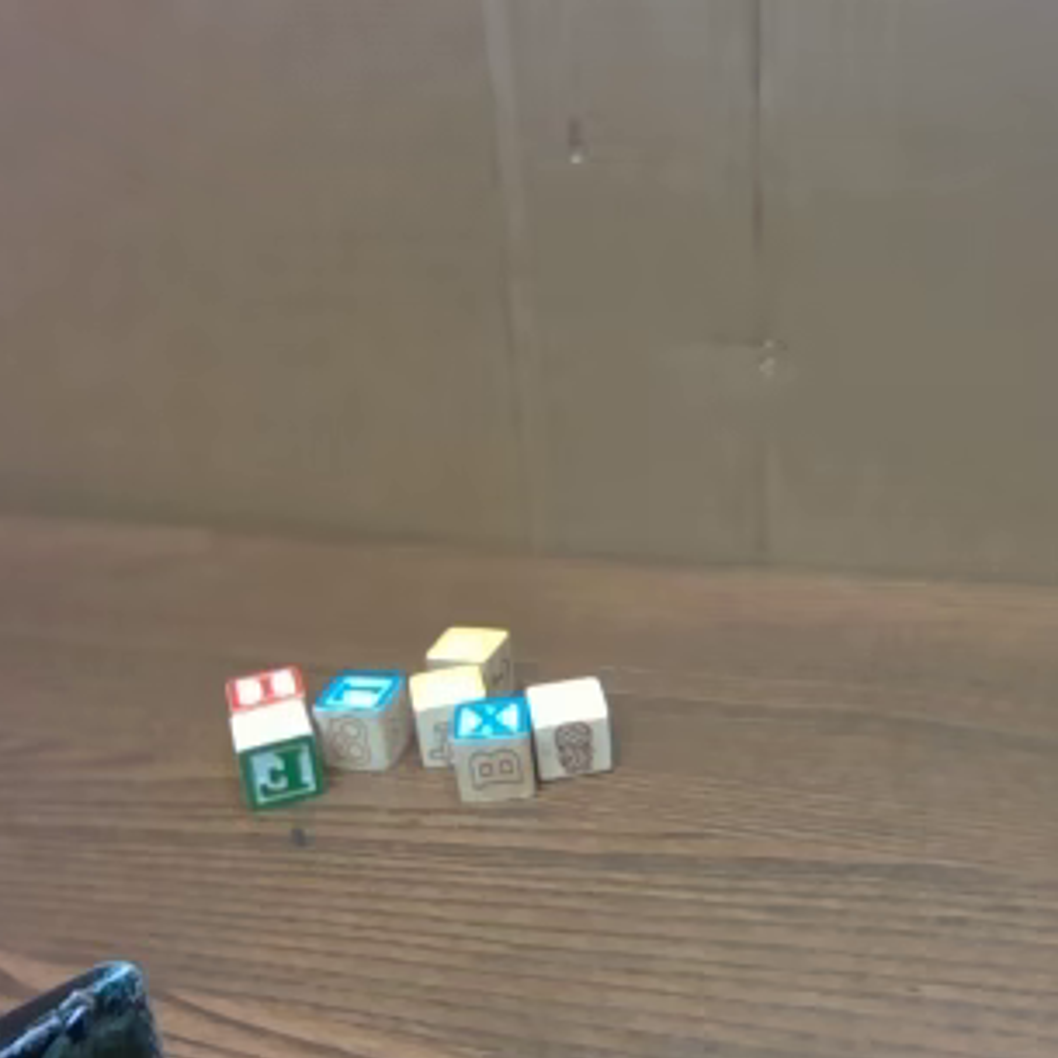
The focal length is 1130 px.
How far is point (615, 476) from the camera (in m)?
0.659
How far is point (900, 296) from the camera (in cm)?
56.9
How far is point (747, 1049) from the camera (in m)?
0.331
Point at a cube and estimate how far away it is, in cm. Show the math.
Pixel: (490, 744)
Opposite edges: (492, 698), (492, 799)
Apparent size = 799 - 698 = 101 px
Real size: about 4.0 cm
Distance from the camera = focal length * real size / apparent size = 1130 * 4.0 / 101 = 44.8 cm
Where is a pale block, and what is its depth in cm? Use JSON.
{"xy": [470, 643], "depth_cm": 51.3}
